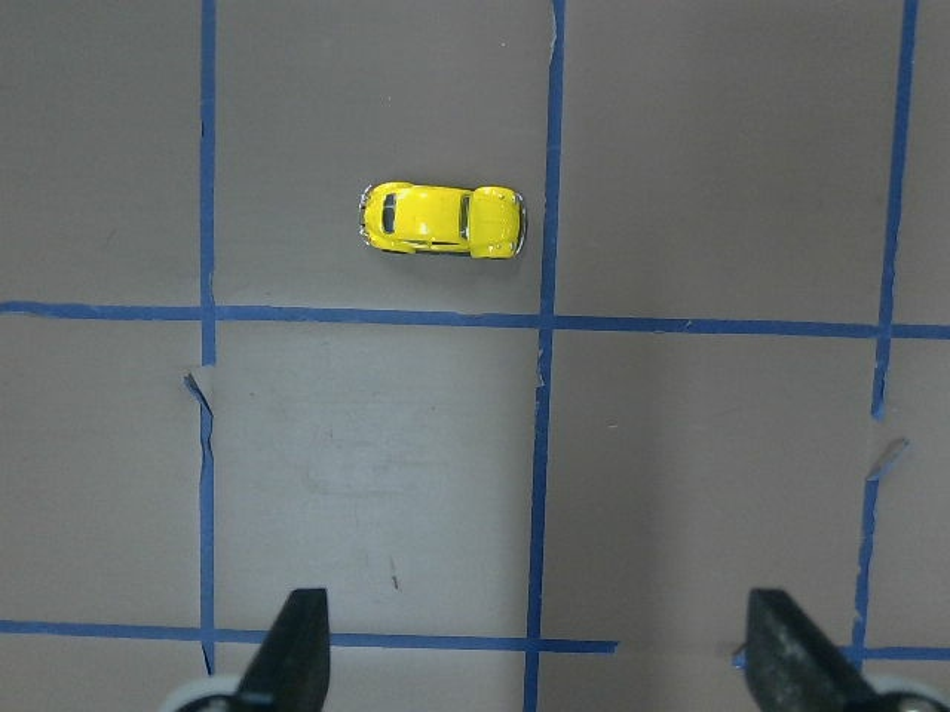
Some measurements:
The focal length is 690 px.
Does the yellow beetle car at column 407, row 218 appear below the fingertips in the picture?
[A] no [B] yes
[A] no
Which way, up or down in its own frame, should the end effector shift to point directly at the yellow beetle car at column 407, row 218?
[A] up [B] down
[A] up
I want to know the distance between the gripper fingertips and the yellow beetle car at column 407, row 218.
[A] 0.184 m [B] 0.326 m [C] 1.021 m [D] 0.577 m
[B] 0.326 m
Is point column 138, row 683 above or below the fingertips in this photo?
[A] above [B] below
[B] below
